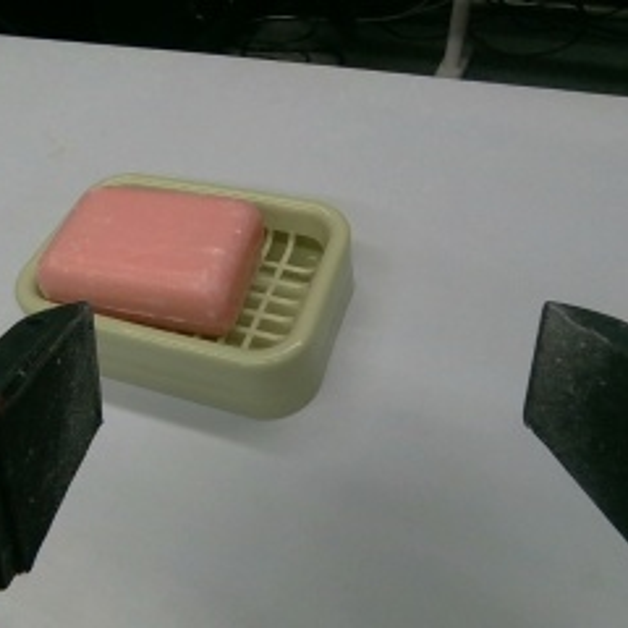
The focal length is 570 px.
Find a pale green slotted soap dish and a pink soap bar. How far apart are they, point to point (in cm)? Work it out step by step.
Pale green slotted soap dish: pixel (249, 372), depth ~ 19.0 cm
Pink soap bar: pixel (153, 249), depth ~ 20.7 cm
Offset across the image ~ 5.6 cm
Depth offset = 20.7 - 19.0 = 1.7 cm
Distance = sqrt(offset across the image**2 + depth offset**2) = sqrt(5.6**2 + 1.7**2) = 5.9 cm
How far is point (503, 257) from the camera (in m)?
0.247
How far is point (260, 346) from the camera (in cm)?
21.5
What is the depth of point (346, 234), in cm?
22.0
